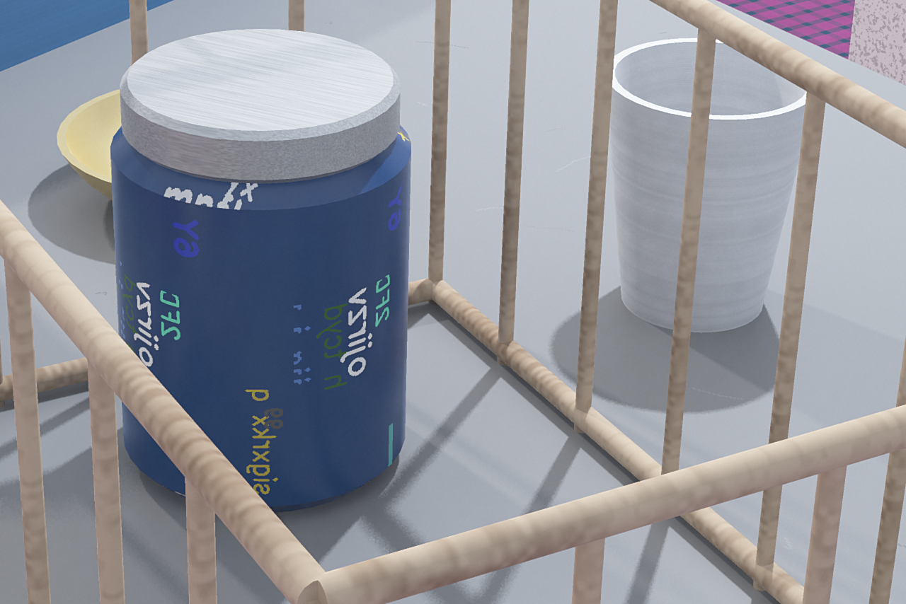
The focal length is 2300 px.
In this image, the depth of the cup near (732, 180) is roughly 0.711 metres.
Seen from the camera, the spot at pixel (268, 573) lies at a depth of 0.363 metres.
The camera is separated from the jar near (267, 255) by 0.599 metres.
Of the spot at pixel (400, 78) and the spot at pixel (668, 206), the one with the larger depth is the spot at pixel (400, 78).
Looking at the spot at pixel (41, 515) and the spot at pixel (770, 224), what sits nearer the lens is the spot at pixel (41, 515).
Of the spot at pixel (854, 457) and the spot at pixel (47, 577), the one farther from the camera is the spot at pixel (47, 577).
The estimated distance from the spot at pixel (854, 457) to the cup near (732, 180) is 0.319 metres.
